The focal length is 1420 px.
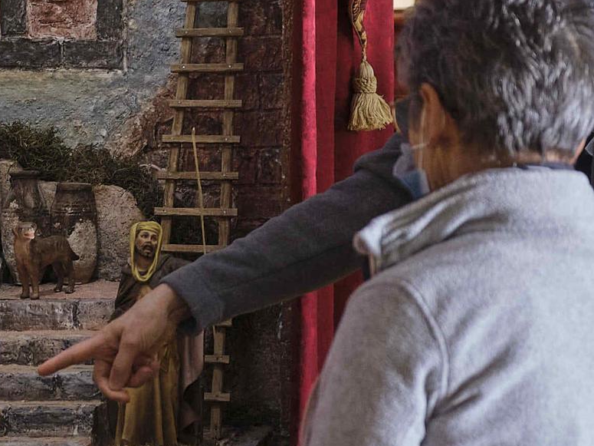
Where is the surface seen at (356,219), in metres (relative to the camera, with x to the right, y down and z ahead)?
(0.10, -0.01, 2.55)

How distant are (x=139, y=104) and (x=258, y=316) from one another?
1260 mm

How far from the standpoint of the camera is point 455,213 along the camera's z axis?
5.46 ft

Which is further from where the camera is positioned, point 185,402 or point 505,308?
point 185,402

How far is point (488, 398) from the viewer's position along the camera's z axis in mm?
1605

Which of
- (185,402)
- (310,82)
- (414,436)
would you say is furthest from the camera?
(185,402)

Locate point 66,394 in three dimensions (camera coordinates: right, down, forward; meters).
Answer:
(-0.93, 0.69, 5.66)

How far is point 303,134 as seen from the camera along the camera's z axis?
3.66 m

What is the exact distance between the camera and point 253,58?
250 inches

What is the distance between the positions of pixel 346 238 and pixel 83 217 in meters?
4.05

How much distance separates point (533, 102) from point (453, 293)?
261 millimetres

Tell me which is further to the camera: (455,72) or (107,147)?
(107,147)

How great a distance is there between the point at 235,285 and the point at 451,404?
0.91m

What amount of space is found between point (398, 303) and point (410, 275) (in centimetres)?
4

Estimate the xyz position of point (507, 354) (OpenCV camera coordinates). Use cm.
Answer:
(23, 15, 161)

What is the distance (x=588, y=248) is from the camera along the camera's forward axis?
1692 mm

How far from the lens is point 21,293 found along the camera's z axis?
20.5 ft

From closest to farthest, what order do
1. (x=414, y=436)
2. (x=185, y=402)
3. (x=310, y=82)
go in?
(x=414, y=436) → (x=310, y=82) → (x=185, y=402)

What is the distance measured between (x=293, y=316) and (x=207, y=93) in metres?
2.68

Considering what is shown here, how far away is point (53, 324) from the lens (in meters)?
6.06

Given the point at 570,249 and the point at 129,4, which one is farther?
the point at 129,4

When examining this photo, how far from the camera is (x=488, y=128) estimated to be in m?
1.71

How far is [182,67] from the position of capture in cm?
629
